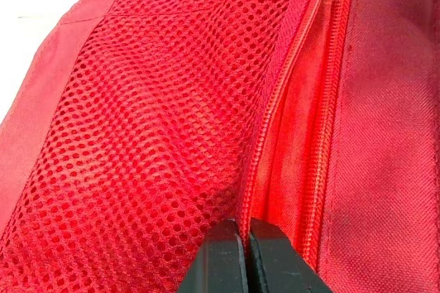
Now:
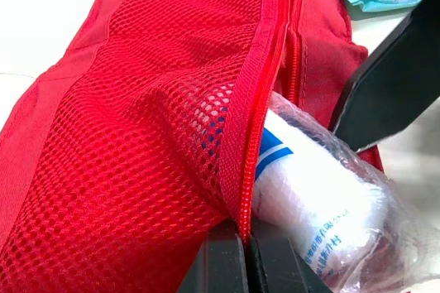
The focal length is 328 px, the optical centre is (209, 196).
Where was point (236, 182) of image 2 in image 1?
moved
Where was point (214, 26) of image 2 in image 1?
out of view
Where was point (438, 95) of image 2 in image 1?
out of view
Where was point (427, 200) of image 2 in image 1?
out of view
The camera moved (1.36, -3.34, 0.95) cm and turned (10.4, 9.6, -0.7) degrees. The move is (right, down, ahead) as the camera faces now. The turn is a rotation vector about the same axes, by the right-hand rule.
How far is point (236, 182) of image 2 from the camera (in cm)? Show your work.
Match in image 1: it moved, so can't triangulate
Estimated depth ≈ 8.8 cm
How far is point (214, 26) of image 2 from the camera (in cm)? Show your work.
Match in image 1: out of view, so can't triangulate
Estimated depth ≈ 15.4 cm
